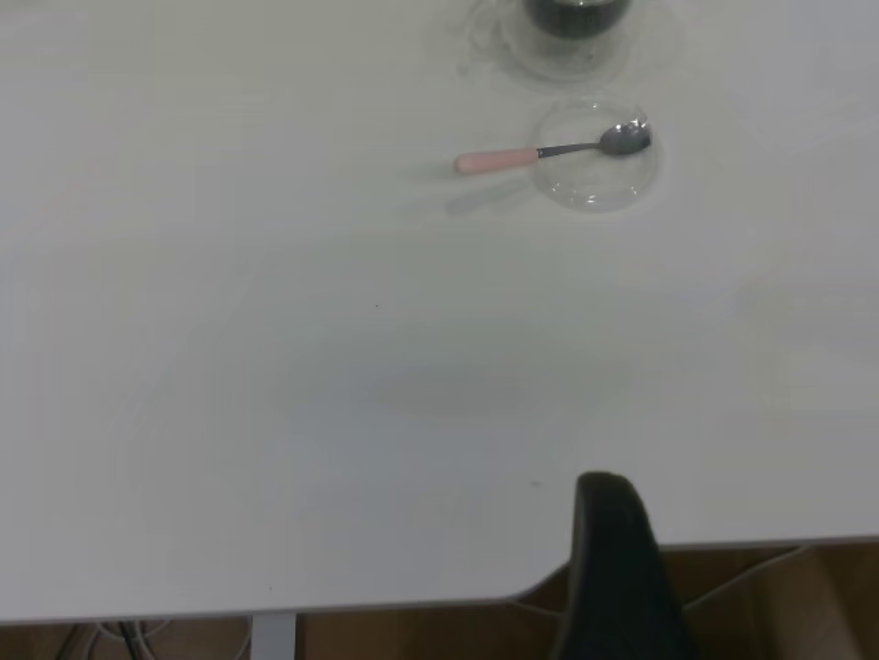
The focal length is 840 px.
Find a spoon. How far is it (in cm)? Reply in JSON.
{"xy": [626, 138], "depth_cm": 56.5}
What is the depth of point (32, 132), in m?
0.58
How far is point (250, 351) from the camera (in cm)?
50.9
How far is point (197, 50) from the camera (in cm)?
61.2
